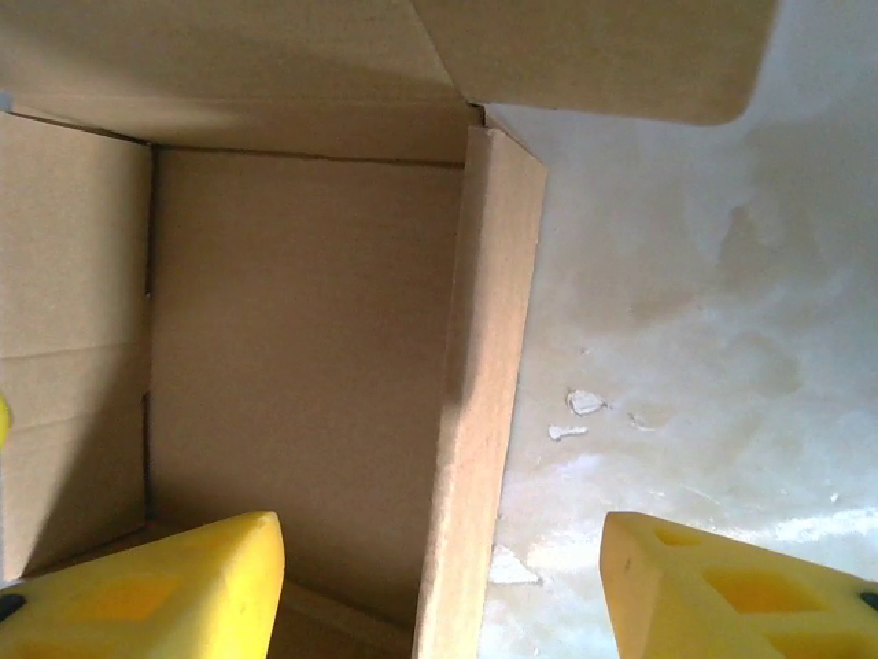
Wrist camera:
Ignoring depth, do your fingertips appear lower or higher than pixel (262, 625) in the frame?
Higher
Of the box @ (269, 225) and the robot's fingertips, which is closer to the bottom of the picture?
The robot's fingertips
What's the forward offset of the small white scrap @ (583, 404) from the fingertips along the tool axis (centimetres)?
5.5 cm
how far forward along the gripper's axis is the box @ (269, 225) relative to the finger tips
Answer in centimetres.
11.1 cm
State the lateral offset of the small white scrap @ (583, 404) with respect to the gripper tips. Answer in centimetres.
3.9 cm to the right
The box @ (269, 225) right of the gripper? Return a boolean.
False
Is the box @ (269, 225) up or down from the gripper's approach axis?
Up
